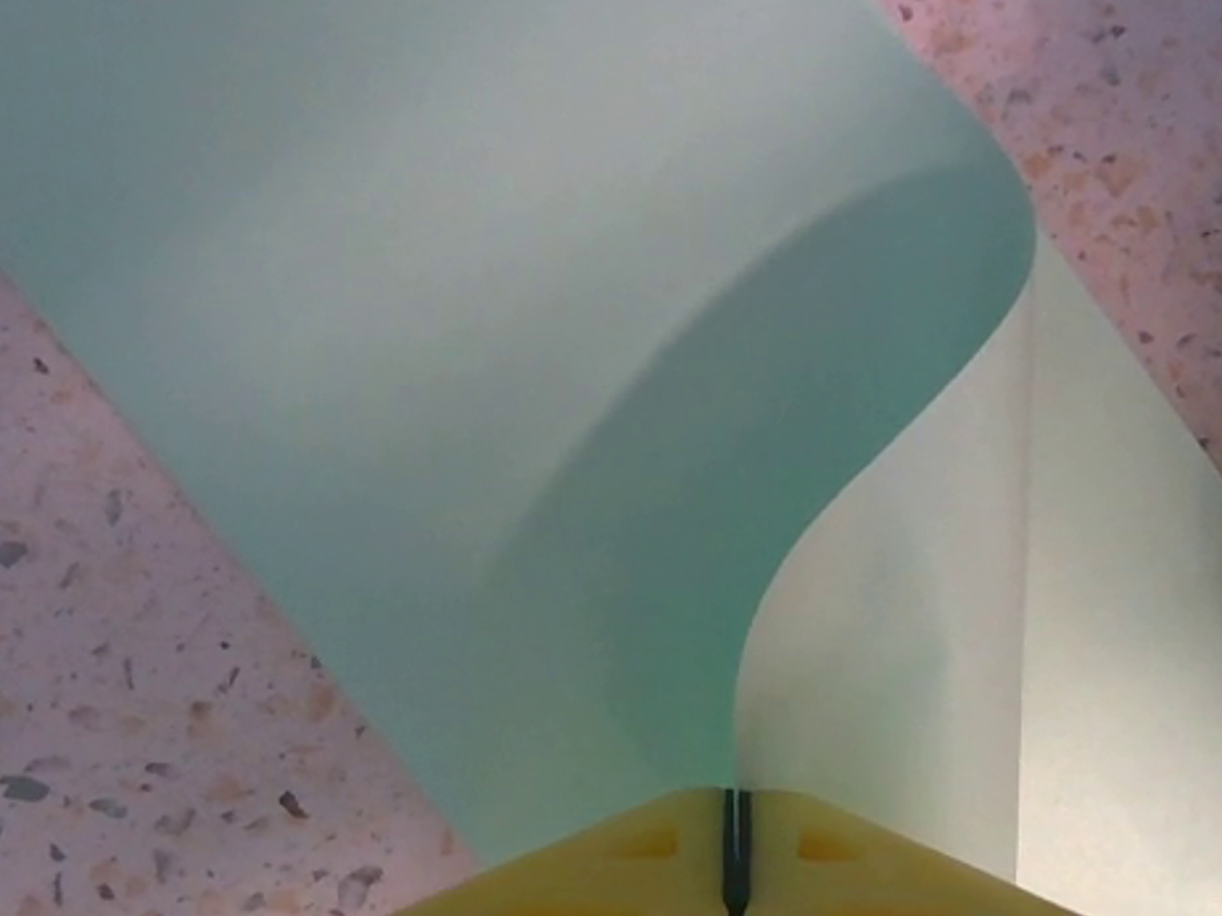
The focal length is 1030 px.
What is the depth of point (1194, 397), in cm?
12.3
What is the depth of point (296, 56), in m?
0.114
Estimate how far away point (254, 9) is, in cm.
11.3
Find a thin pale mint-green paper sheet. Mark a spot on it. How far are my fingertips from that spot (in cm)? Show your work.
Where the fingertips would meet: at (739, 843), depth ≈ 9.3 cm
Thin pale mint-green paper sheet: at (494, 201), depth ≈ 11.6 cm
Forward = object depth − fingertip depth = 11.6 − 9.3 = 2.3 cm
Right of the fingertips ≈ -2.7 cm
Down from the fingertips ≈ -6.4 cm
Straight-line distance = √(forward² + right² + down²) = √(2.3² + (-2.7)² + (-6.4)²) = 7.3 cm
